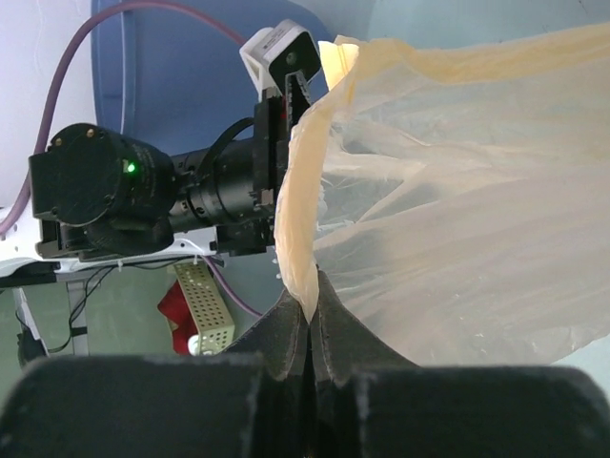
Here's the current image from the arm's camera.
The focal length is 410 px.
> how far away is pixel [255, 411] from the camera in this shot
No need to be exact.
I'd say 3 centimeters.
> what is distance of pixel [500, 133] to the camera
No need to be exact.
It's about 24 centimeters away.
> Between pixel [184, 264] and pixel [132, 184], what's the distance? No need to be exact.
Approximately 81 centimeters.
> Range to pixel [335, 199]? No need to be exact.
22 centimeters or so.
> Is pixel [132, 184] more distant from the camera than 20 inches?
No.
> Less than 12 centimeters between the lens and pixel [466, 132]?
No.
